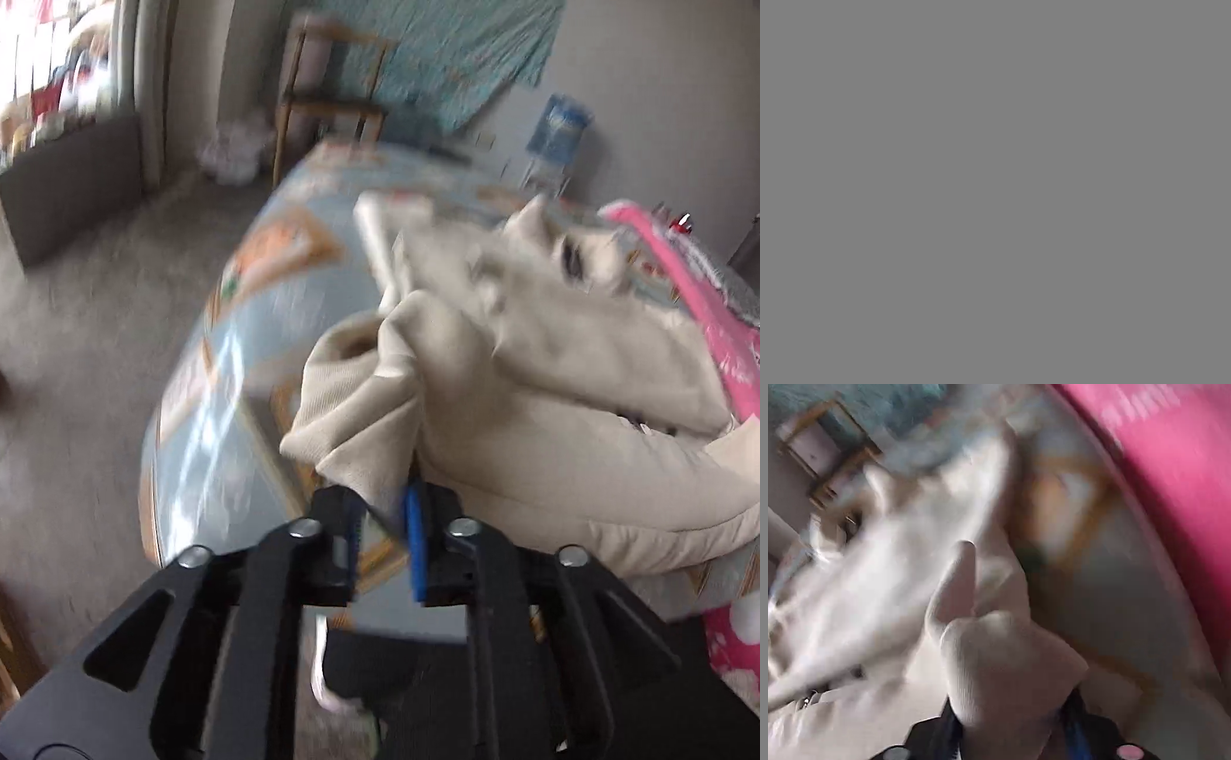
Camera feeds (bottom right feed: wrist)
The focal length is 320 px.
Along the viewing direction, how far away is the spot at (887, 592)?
25.0 centimetres.
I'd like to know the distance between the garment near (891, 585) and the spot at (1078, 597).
15.5 centimetres.
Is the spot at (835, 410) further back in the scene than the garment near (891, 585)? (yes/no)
Yes.
